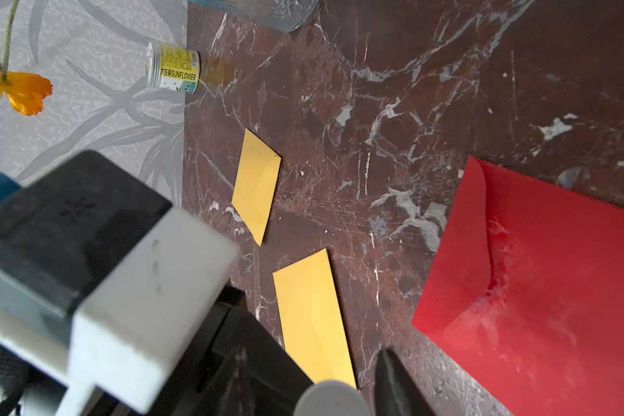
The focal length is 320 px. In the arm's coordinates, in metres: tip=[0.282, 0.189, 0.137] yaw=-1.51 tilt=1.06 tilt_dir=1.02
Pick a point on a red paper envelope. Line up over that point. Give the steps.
Red paper envelope: pixel (589, 309)
Spot straight below the gripper: (515, 292)
Error right in the image ≈ 0.029 m
Error up in the image ≈ -0.001 m
Image right, in the arm's axes = (cos(yaw), sin(yaw)) = (cos(-1.51), sin(-1.51)) = (0.061, -0.998)
Image up, in the arm's axes = (-sin(yaw), cos(yaw)) = (0.998, 0.061)
Move = error right × image right + error up × image up = 0.029 × (0.061, -0.998) + (-0.001) × (0.998, 0.061) = (0.001, -0.029) m
New position = tip + move = (0.282, 0.189) + (0.001, -0.029) = (0.283, 0.160) m
Distance to move = √(0.001² + (-0.029)²) = 0.029 m
Lined up before the move (within 0.02 m)? 0.029 ≥ 0.02, so no
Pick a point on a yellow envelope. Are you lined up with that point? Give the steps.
Yellow envelope: pixel (307, 300)
Spot straight below the gripper: (515, 292)
Error right in the image ≈ -0.188 m
Error up in the image ≈ -0.050 m
Image right, in the arm's axes = (cos(yaw), sin(yaw)) = (cos(-1.51), sin(-1.51)) = (0.061, -0.998)
Image up, in the arm's axes = (-sin(yaw), cos(yaw)) = (0.998, 0.061)
Move = error right × image right + error up × image up = -0.188 × (0.061, -0.998) + (-0.050) × (0.998, 0.061) = (-0.061, 0.185) m
New position = tip + move = (0.282, 0.189) + (-0.061, 0.185) = (0.221, 0.374) m
Distance to move = √((-0.061)² + 0.185²) = 0.195 m
Lined up (within 0.02 m)? 0.195 ≥ 0.02, so no
